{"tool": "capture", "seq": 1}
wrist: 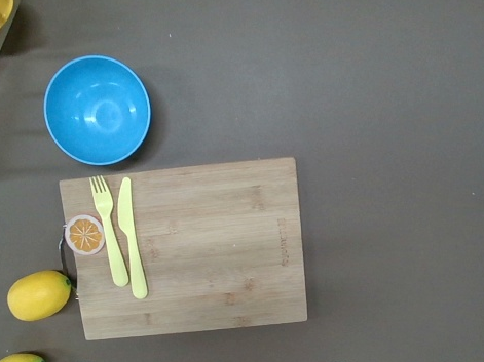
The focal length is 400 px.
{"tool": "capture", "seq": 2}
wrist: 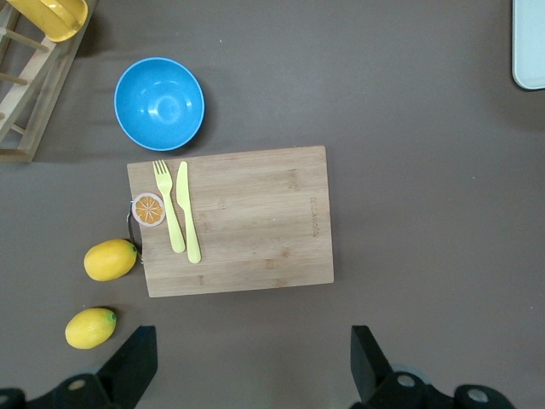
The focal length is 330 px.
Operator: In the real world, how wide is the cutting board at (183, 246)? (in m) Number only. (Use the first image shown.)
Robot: 0.325
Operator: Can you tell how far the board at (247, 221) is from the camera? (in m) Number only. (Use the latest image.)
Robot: 0.562
